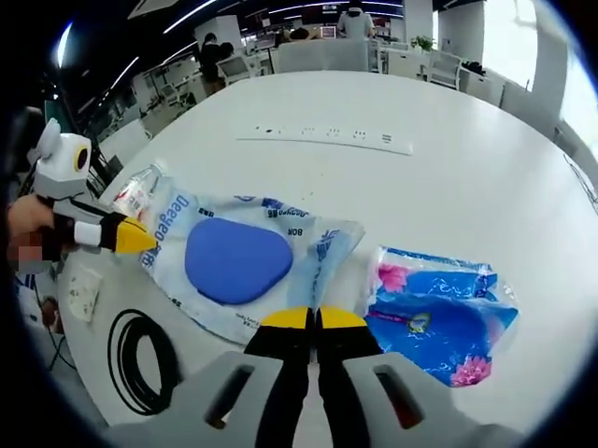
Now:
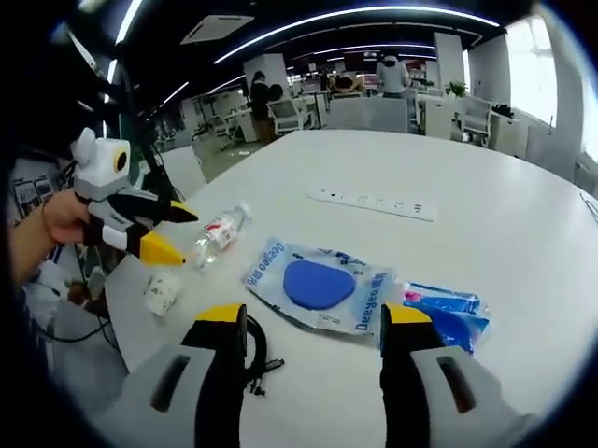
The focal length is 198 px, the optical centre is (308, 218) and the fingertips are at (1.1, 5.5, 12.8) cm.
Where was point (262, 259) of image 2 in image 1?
[158, 224]
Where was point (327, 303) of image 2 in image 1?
[249, 293]
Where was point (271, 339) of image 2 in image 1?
[182, 355]
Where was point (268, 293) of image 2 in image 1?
[167, 278]
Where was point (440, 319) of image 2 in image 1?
[442, 313]
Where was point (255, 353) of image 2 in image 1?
[160, 377]
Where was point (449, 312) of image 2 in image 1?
[456, 299]
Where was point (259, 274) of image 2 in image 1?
[157, 248]
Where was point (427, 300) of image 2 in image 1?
[417, 278]
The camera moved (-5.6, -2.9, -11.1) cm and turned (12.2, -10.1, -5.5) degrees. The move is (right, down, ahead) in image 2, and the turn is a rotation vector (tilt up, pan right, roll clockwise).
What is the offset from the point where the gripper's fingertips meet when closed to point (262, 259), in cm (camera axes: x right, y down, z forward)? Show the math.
In image 1: (158, 224)
Lens distortion: too large to triangulate
Estimated depth ≈ 31.1 cm
Right of the camera ≈ -7.6 cm
Down from the camera ≈ 6.8 cm
From the fingertips = (right, down, depth) - fingertips = (-7.6, 6.8, 31.1) - (1.1, 5.5, 12.8) = (-8.7, 1.3, 18.3) cm
Between the fingers? no
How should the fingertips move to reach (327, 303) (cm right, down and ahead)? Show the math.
In image 1: (249, 293)
Lens distortion: too large to triangulate
Estimated depth ≈ 23.9 cm
Right of the camera ≈ 2.4 cm
Down from the camera ≈ 11.2 cm
From the fingertips = (right, down, depth) - fingertips = (2.4, 11.2, 23.9) - (1.1, 5.5, 12.8) = (1.3, 5.7, 11.1) cm
Between the fingers? no
